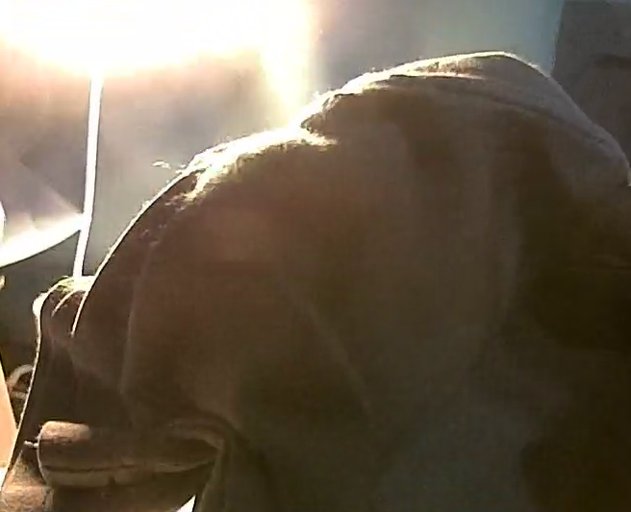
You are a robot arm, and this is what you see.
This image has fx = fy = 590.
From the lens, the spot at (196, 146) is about 0.45 meters away.
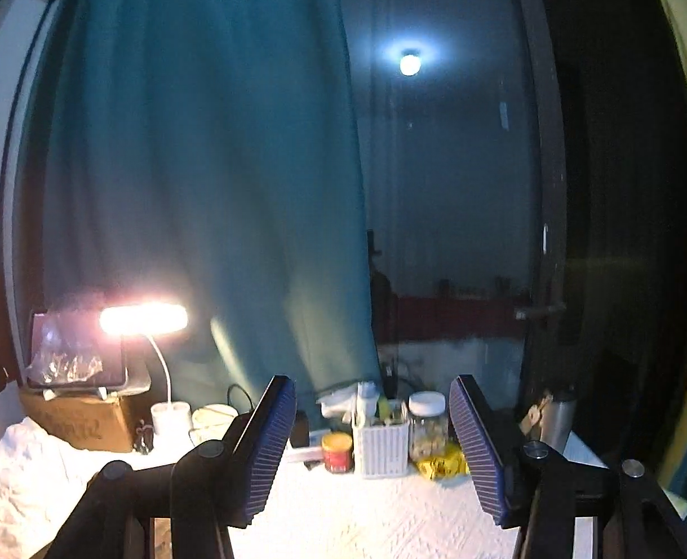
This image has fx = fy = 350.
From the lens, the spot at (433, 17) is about 0.59 meters away.
